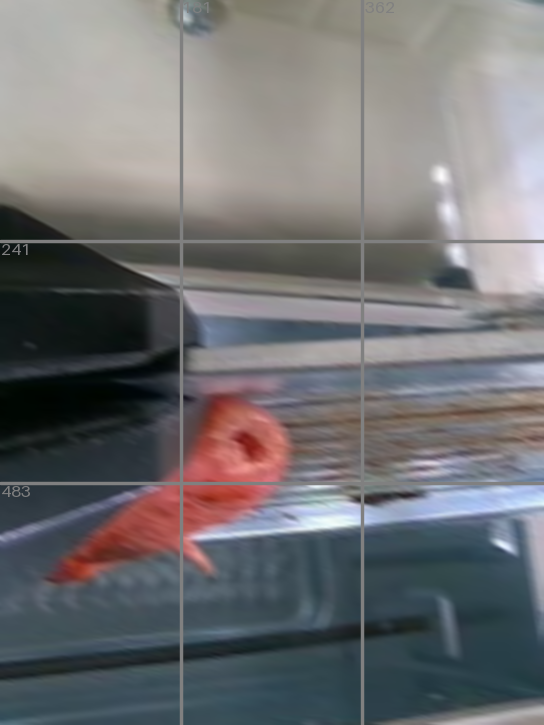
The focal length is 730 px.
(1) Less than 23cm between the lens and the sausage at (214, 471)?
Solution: yes
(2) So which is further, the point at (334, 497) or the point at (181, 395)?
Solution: the point at (334, 497)
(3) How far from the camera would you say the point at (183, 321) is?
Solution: roughly 8.5cm
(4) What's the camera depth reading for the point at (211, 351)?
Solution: roughly 8.9cm
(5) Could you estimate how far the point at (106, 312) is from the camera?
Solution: roughly 6.9cm
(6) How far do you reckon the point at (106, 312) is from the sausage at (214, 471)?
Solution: roughly 3.4cm
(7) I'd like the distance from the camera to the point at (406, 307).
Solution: roughly 29.3cm
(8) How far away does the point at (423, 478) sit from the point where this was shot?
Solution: roughly 16.2cm
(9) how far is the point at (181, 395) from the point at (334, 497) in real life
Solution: roughly 8.7cm
